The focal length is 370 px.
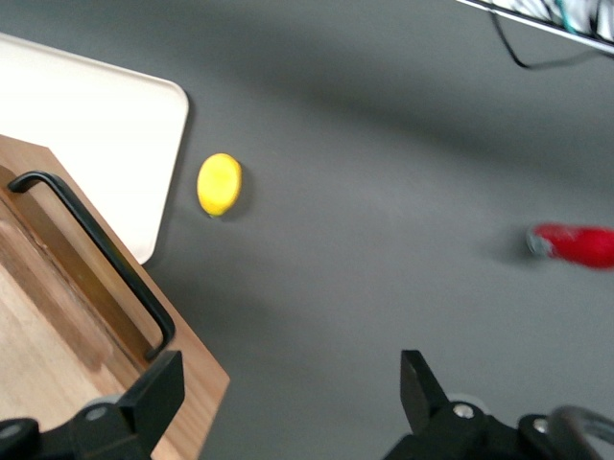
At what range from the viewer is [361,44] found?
52.6 centimetres

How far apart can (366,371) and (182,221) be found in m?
0.357

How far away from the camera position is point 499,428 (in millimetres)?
96

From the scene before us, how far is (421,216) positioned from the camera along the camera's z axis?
21.56 inches

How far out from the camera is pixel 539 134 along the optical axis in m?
0.543

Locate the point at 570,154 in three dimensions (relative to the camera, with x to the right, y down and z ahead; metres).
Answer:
(0.386, -0.113, 0.546)

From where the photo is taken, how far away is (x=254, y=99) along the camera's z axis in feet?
1.733

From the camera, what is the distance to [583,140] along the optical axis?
545 millimetres

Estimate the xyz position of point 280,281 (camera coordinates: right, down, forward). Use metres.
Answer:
(-0.046, 0.075, 0.549)

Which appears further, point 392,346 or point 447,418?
point 392,346

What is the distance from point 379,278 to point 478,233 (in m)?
0.163

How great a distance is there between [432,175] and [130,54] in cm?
46.6

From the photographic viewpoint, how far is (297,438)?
570mm

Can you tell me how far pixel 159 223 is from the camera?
535 mm

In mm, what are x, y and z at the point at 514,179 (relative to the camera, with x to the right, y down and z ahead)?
(303, -76, 547)

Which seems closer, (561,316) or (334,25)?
(334,25)

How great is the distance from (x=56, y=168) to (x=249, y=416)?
444 mm

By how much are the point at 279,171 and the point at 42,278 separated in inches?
14.38

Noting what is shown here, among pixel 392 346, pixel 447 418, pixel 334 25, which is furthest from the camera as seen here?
pixel 392 346

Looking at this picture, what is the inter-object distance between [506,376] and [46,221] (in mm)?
625

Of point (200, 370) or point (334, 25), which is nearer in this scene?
point (200, 370)

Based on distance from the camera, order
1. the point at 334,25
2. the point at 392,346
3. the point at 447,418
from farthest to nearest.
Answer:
the point at 392,346 → the point at 334,25 → the point at 447,418

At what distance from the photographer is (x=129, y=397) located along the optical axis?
108 millimetres
